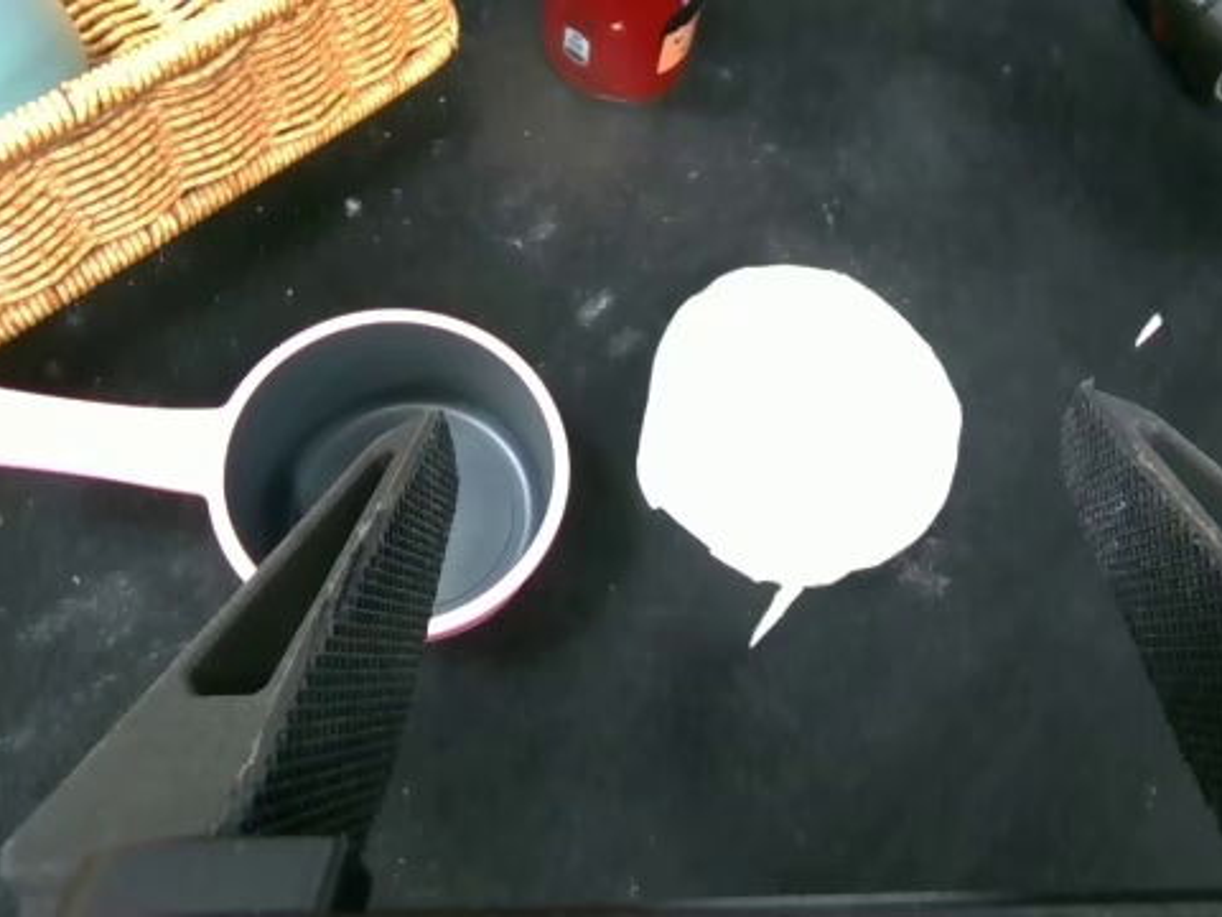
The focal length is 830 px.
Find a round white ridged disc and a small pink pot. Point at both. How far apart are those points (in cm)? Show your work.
Round white ridged disc: at (800, 424), depth ≈ 26.0 cm
Small pink pot: at (495, 490), depth ≈ 26.4 cm
Gap across the image ≈ 10.0 cm
Depth gap = 26.4 − 26.0 = 0.4 cm
Distance = √(gap across the image² + depth gap²) = √(10.0² + 0.4²) = 10.0 cm
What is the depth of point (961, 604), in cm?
28.8
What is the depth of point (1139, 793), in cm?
28.2
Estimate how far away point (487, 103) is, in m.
0.31
